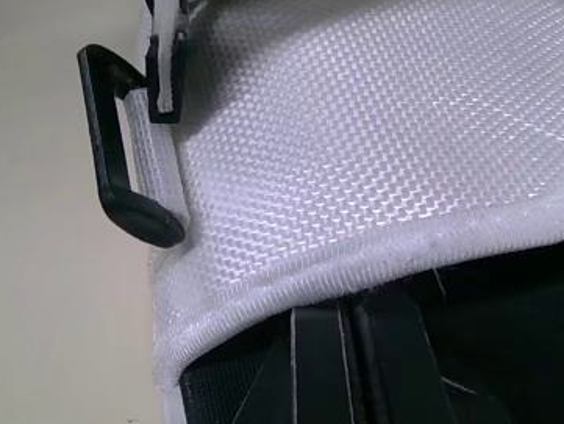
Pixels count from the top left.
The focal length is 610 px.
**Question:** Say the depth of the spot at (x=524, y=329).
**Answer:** The camera sees the spot at (x=524, y=329) at a depth of 0.097 m.

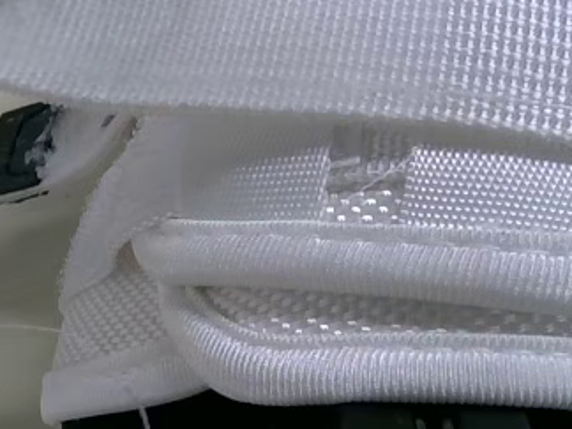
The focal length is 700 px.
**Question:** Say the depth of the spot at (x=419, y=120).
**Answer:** The camera sees the spot at (x=419, y=120) at a depth of 0.068 m.

